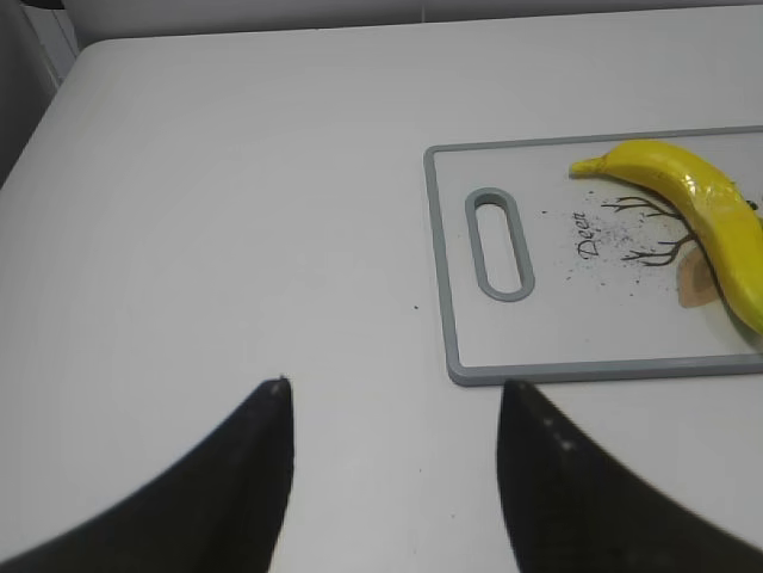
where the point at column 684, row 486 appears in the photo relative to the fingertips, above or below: below
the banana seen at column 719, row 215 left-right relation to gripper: right
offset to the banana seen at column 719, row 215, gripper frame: 22.5 cm to the right, then 3.5 cm down, then 29.2 cm forward
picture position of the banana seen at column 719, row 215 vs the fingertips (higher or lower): higher
